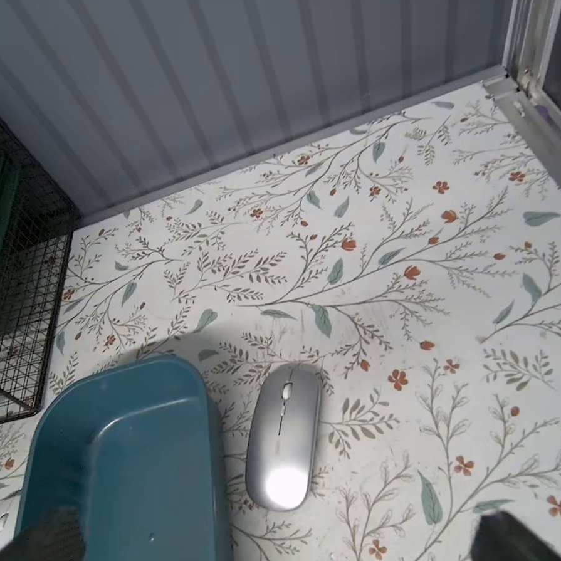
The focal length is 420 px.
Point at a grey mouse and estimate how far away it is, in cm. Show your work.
Pixel: (281, 455)
Edge pixels: (250, 433), (315, 441)
Size in pixels = √((315 - 250)² + (441 - 433)²) = 65 px
True size ≈ 5.6 cm
Distance from the camera = focal length × true size / size in pixels = 420 × 5.6 / 65 = 36.2 cm
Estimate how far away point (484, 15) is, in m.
0.49
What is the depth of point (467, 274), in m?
0.41
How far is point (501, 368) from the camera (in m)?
0.35
